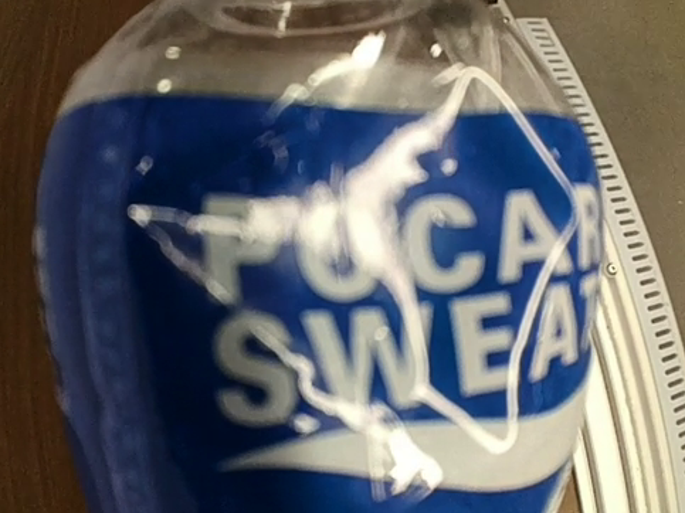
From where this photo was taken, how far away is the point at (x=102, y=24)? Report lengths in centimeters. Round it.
Looks like 45 cm.
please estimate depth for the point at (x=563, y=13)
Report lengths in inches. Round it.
Its depth is about 18 in.
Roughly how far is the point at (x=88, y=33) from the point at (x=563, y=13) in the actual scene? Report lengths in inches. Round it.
It's about 21 in.
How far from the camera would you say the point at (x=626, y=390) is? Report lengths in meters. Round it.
It's roughly 0.32 m from the lens.
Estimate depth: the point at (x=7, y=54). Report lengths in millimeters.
Roughly 449 mm.
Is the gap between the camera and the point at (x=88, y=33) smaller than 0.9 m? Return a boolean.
true
